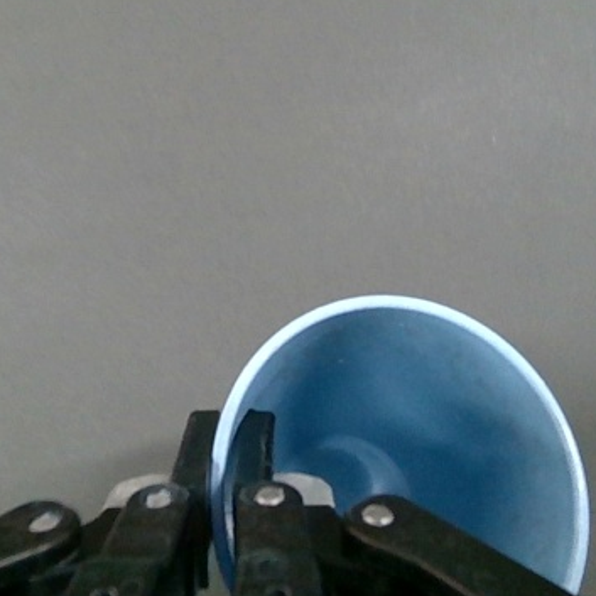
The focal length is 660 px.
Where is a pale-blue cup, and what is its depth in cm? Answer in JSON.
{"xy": [394, 394], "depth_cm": 19.0}
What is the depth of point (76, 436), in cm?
24.4
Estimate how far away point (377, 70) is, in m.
0.285
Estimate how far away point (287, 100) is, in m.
0.277
